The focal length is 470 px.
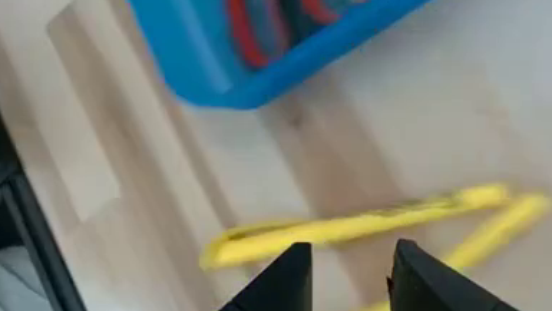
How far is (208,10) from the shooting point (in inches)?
9.27

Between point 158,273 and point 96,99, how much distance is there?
0.344ft

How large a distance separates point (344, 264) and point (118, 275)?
12.9cm

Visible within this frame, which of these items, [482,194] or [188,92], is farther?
[188,92]

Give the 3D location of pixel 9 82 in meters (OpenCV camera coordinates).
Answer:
(-0.166, -0.045, 0.301)

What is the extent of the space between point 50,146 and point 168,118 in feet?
0.280

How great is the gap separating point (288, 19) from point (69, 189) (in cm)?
16.1

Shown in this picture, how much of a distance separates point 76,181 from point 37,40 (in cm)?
9.2

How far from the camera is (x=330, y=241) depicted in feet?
0.660

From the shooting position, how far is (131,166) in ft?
0.839

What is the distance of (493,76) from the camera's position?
0.182 metres

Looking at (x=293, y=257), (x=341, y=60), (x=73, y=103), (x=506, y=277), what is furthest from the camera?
(x=73, y=103)

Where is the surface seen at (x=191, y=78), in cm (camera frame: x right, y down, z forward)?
(-3.9, -3.6, 22.1)

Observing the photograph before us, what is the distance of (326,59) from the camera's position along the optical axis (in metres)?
0.198

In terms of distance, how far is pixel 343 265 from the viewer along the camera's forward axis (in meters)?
0.202

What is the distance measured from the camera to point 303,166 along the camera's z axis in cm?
21.4

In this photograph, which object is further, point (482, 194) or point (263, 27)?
point (263, 27)

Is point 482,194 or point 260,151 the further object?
point 260,151

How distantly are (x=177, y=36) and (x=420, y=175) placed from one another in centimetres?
13.4

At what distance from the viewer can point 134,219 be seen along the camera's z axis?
0.829 ft

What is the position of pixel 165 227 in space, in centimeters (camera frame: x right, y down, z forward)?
(-5.7, 3.8, 24.4)

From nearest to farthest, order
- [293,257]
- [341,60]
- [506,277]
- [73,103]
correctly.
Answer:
1. [293,257]
2. [506,277]
3. [341,60]
4. [73,103]

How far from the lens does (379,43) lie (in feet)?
0.667
